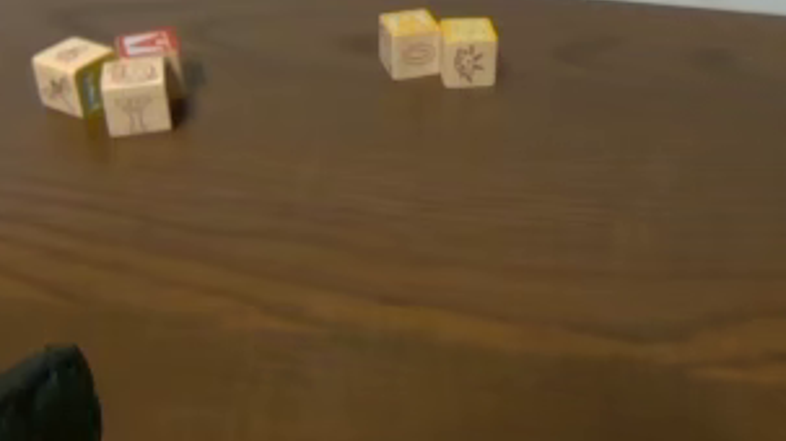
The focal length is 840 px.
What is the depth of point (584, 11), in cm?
58.7
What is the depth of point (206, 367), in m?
0.306
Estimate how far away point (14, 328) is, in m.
0.316
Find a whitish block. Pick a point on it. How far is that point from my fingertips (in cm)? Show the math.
Where the fingertips would meet: at (493, 414), depth ≈ 9.5 cm
Whitish block: at (131, 79), depth ≈ 41.5 cm
Ahead = object depth - fingertip depth = 41.5 - 9.5 = 32.0 cm
Right of the fingertips ≈ -18.0 cm
Down from the fingertips ≈ -4.8 cm
Total distance = sqrt(ahead^2 + right^2 + down^2) = sqrt(32.0^2 + (-18.0)^2 + (-4.8)^2) = 37.0 cm
